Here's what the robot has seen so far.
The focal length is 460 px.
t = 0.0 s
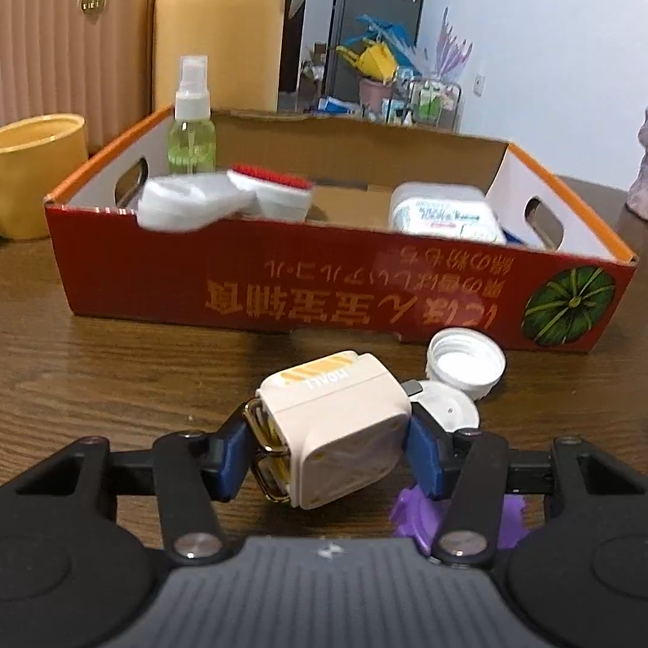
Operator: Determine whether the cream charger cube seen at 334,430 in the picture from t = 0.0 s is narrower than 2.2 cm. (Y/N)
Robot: N
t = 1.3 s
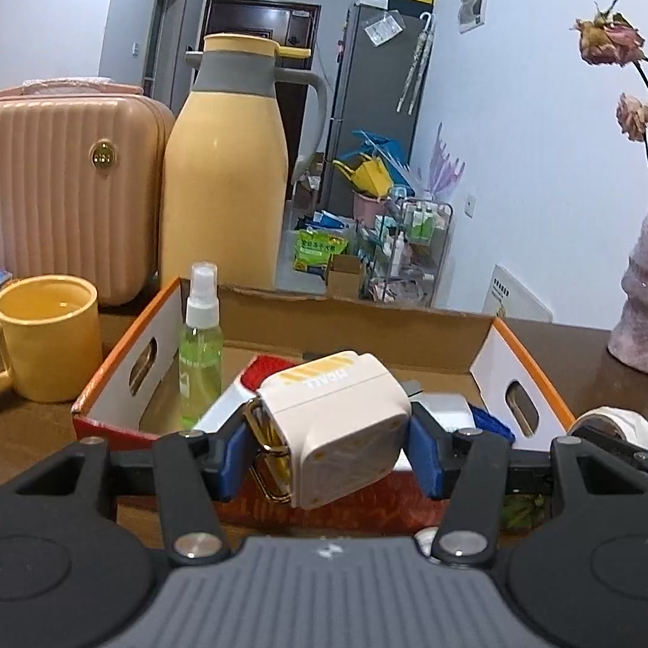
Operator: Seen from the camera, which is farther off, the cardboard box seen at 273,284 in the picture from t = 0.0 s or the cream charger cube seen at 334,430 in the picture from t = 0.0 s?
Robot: Measured from the camera, the farther of the cardboard box seen at 273,284 in the picture from t = 0.0 s and the cream charger cube seen at 334,430 in the picture from t = 0.0 s is the cardboard box.
